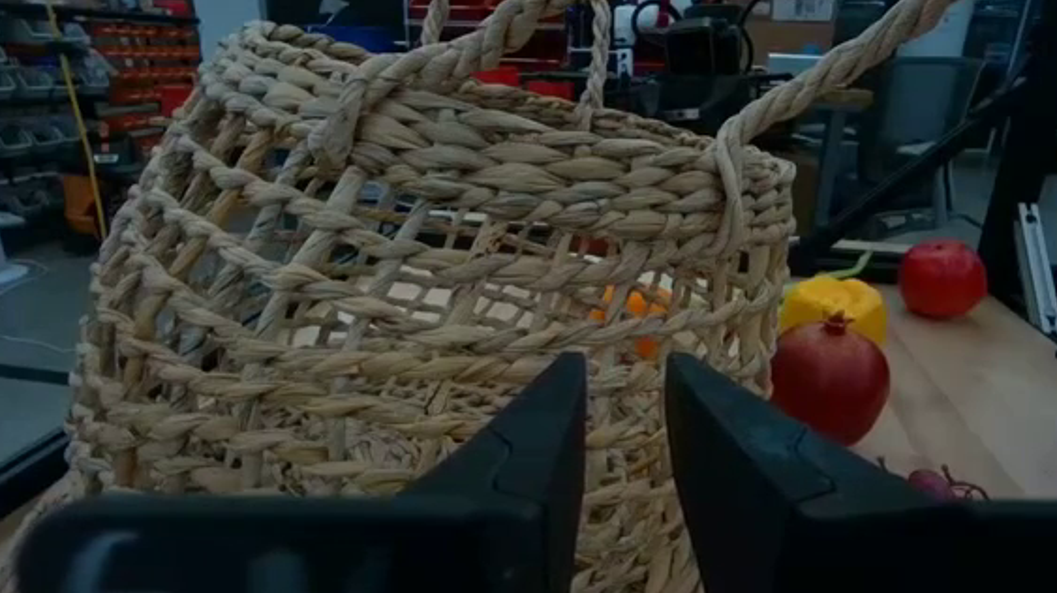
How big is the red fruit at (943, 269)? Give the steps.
Real size ≈ 8.2 cm
Edges: (943, 241), (943, 318)
Apparent size = 318 − 241 = 77 px
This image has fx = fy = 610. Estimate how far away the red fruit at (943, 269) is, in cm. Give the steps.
Depth = focal length × real size ÷ apparent size = 610 × 8.2 ÷ 77 = 65.0 cm
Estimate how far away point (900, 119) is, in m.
2.96
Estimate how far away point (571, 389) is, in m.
0.09
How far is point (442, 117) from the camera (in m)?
0.19
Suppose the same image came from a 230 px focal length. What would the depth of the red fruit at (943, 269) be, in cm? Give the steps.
Depth = focal length × real size ÷ apparent size = 230 × 8.2 ÷ 77 = 24.5 cm
